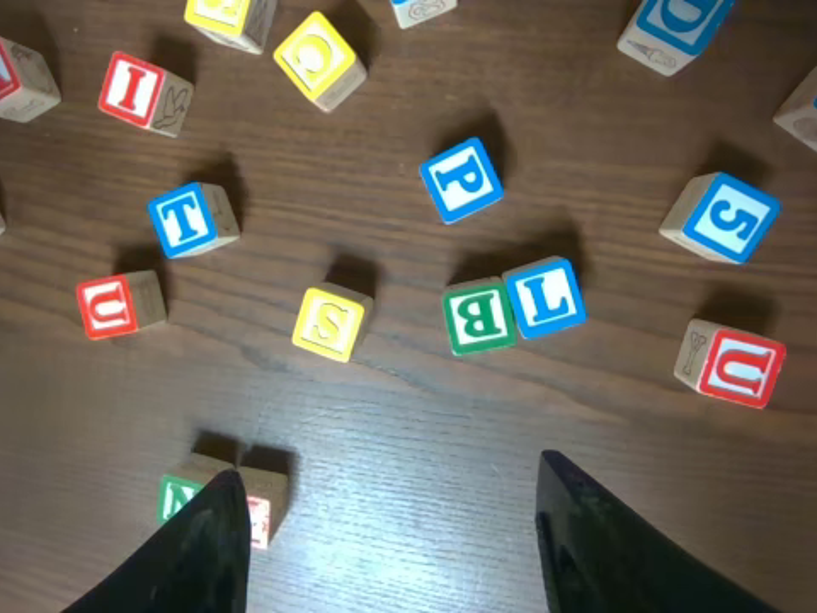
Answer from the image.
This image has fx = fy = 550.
Q: How much lateral travel brings the tool tip in line with the yellow cube near (334, 314)?
A: left: 2.1 centimetres
Q: Forward distance along the gripper's axis, fingertips to the yellow cube near (334, 314)?
A: 16.9 centimetres
